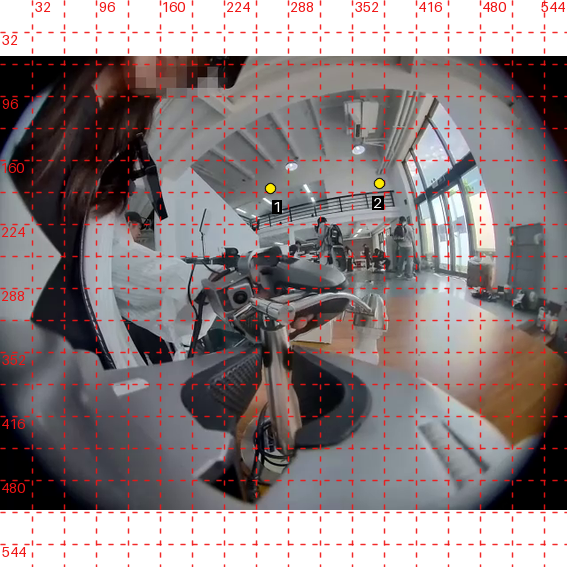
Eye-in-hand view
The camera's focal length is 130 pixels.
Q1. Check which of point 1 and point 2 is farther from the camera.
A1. point 1

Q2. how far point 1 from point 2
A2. 5.9m

